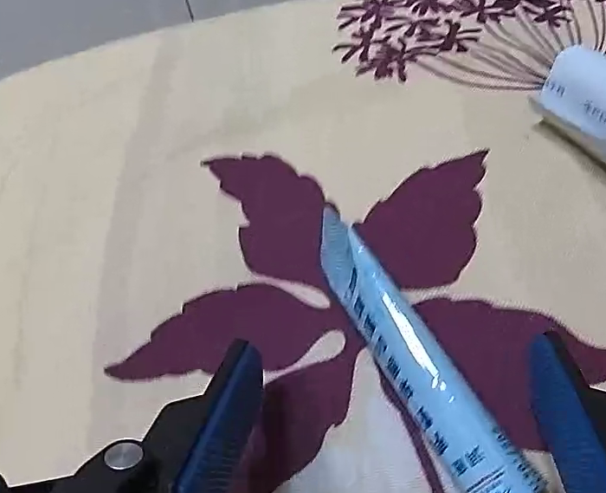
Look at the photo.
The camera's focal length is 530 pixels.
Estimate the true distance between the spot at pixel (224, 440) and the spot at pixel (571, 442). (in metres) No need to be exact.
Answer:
about 0.06 m
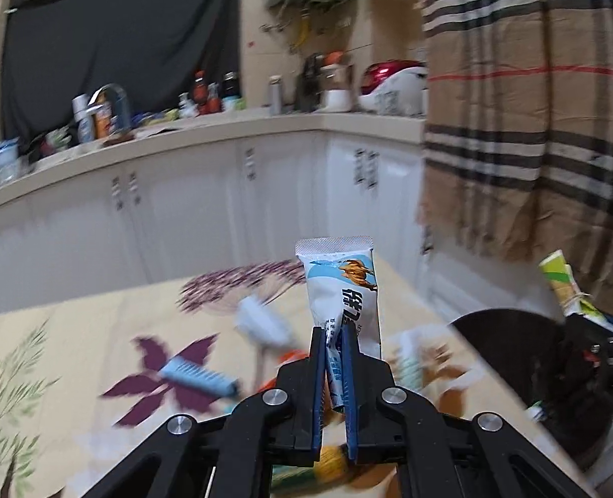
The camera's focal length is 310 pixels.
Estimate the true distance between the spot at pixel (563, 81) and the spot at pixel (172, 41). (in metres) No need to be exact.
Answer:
about 1.72 m
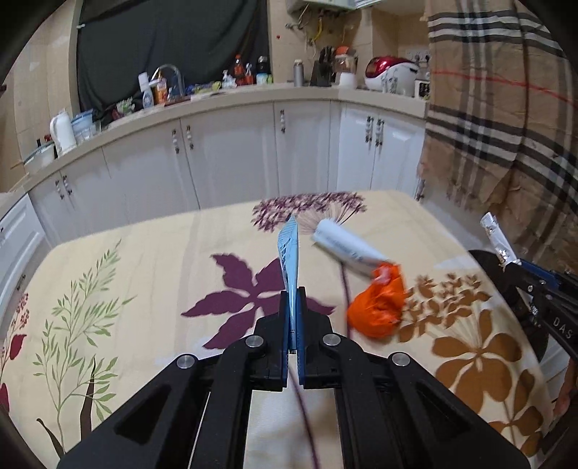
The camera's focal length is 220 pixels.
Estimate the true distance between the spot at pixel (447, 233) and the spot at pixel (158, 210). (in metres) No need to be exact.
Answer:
about 1.21 m
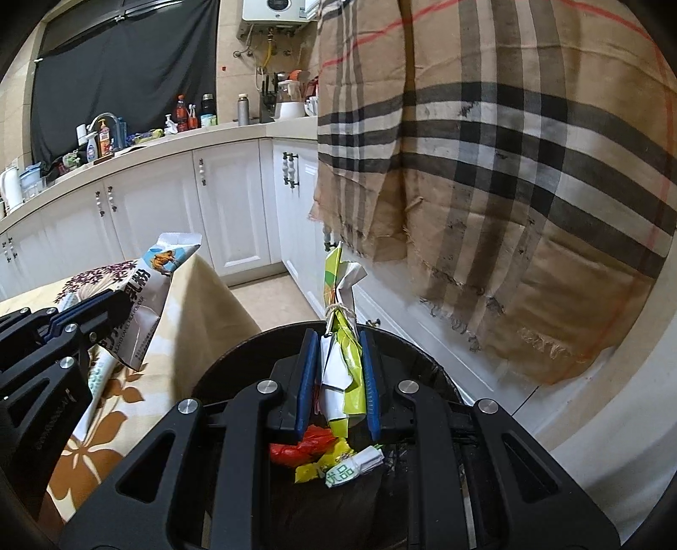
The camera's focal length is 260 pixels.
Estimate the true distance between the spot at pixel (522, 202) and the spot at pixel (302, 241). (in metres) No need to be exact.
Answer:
about 0.81 m
